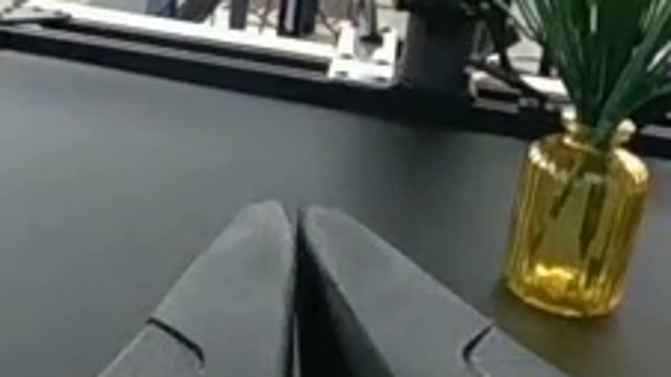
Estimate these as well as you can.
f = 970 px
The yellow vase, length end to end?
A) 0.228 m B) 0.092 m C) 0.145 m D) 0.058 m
B) 0.092 m
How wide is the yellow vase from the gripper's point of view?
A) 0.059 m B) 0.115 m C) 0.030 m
A) 0.059 m
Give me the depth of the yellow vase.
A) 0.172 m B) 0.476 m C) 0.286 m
B) 0.476 m
